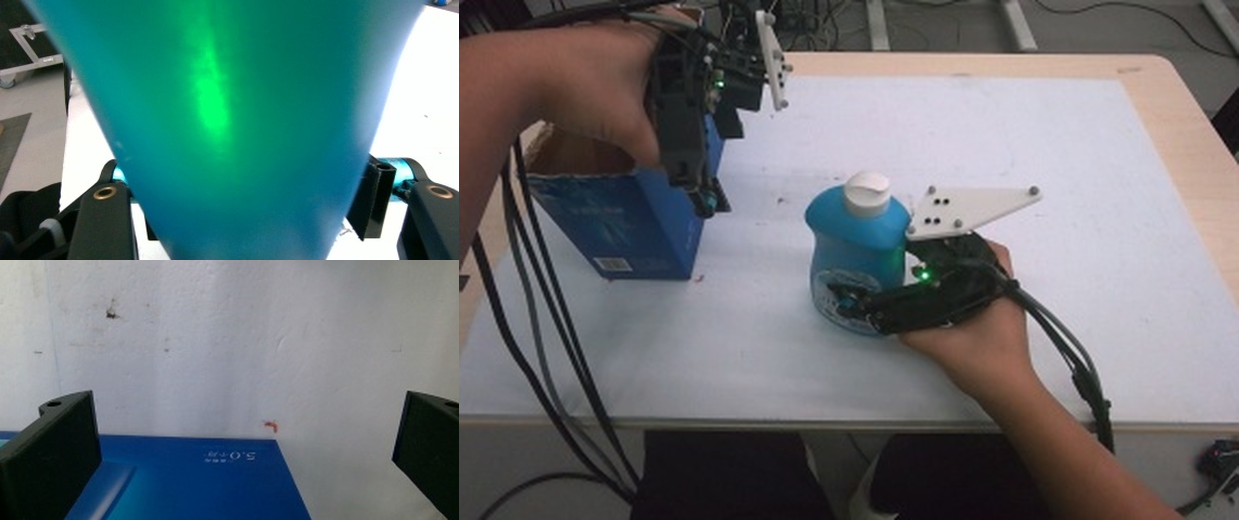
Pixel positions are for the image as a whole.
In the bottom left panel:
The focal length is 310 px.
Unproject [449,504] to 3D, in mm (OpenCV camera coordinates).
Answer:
(56, 29, 81)

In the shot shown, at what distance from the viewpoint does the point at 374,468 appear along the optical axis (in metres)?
0.245

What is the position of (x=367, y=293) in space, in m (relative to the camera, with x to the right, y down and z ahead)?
(0.092, -0.064, 0.212)

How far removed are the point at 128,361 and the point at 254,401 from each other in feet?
0.303

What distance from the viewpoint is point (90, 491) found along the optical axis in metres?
0.152

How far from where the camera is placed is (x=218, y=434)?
0.231 meters

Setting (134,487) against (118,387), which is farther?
(118,387)

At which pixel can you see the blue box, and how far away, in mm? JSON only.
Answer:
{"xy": [187, 509], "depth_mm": 146}

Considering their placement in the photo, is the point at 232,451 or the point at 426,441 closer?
the point at 426,441

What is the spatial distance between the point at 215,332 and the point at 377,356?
116mm

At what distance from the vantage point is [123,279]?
0.201 m

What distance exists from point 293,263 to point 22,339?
18.9 cm

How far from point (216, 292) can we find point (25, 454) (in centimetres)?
16.6

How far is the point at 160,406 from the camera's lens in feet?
0.731

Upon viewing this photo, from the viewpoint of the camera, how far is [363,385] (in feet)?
0.748

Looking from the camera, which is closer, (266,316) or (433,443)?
(433,443)

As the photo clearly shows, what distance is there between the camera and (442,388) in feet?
0.763

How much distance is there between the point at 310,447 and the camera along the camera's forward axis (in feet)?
0.779
